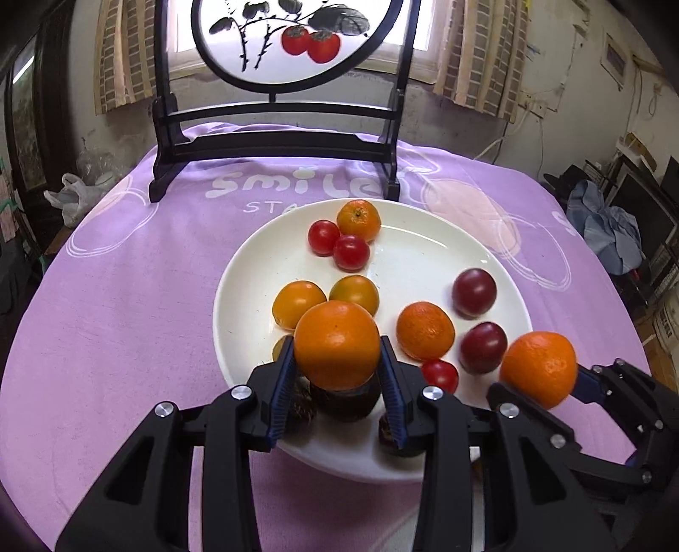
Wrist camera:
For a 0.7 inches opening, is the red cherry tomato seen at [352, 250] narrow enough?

Nope.

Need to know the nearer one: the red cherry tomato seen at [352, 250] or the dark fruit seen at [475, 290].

The dark fruit.

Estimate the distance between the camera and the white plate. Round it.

10 inches.

